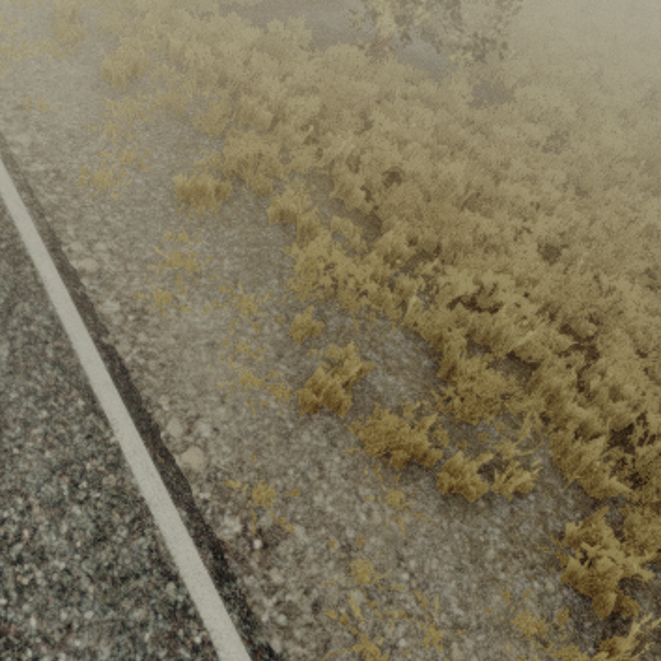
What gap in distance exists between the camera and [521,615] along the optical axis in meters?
4.96

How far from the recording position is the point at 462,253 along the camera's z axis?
24.3ft

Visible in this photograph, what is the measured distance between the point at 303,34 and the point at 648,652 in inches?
409

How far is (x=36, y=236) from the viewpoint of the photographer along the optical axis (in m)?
5.83

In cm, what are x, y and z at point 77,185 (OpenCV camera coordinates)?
(-293, -168, 659)

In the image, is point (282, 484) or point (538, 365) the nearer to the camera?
point (282, 484)

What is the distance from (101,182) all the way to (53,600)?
4429 mm

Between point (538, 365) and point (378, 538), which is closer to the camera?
point (378, 538)

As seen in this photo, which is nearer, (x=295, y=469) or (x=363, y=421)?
(x=295, y=469)

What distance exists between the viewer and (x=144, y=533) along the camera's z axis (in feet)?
14.5

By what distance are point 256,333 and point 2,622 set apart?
2981 millimetres

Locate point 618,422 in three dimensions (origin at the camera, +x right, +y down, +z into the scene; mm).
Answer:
(2935, 880, 6527)

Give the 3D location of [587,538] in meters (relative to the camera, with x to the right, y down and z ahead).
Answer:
(2.06, 1.62, 5.31)

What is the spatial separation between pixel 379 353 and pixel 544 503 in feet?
6.32

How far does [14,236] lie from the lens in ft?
18.8

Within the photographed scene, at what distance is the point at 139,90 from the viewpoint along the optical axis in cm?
826

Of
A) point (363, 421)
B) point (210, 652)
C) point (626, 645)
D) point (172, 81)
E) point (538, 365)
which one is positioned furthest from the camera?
point (172, 81)

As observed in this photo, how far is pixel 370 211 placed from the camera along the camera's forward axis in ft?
26.3

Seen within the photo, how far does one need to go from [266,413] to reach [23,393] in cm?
199

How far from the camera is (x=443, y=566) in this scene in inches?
198

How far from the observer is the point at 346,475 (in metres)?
5.28

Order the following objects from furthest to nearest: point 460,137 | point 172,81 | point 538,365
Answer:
1. point 460,137
2. point 172,81
3. point 538,365

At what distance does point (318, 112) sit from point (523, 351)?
4.65m
